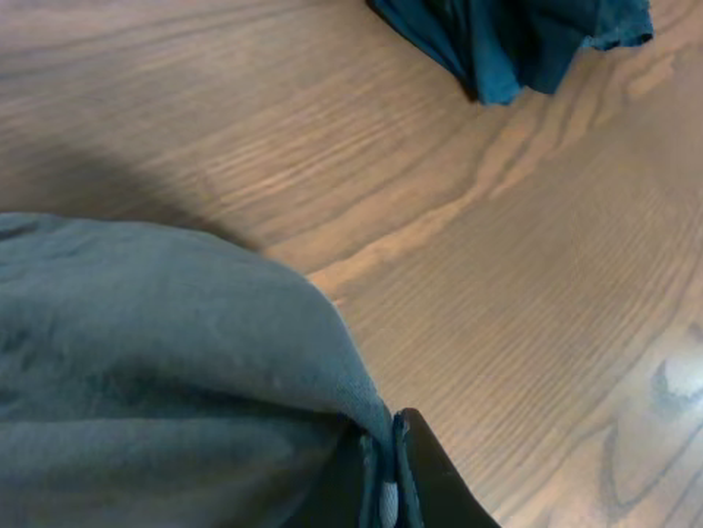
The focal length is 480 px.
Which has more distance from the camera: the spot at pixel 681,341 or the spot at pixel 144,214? spot at pixel 681,341
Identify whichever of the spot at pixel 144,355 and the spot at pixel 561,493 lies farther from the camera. spot at pixel 561,493
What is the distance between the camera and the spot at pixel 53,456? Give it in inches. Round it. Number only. 8
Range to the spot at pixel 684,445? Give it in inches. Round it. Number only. 13
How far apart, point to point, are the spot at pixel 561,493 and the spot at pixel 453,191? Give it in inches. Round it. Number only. 8
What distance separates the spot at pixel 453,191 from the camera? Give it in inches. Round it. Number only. 13
